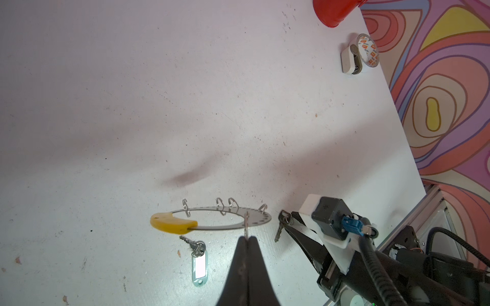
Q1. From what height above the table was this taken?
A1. 0.280 meters

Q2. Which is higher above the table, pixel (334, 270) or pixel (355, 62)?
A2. Pixel (334, 270)

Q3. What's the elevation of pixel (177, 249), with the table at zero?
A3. 0.000 meters

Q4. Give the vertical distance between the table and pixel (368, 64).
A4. 0.021 meters

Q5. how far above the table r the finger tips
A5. 0.186 meters

